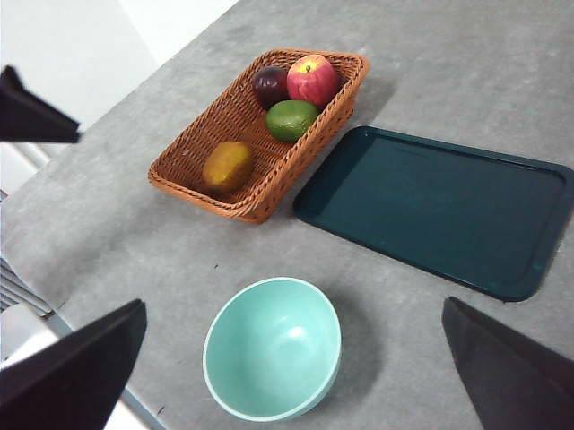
fingertip move to the bowl at pixel column 272, row 349 (L/R, U/D, F/B) (millimeters)	left 21 / down 185 / forward 205
left/right shift for the green fruit at pixel column 290, row 118 (millimeters)	left 5
jaw tip to the dark green tray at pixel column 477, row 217 distance (millimeters)	336
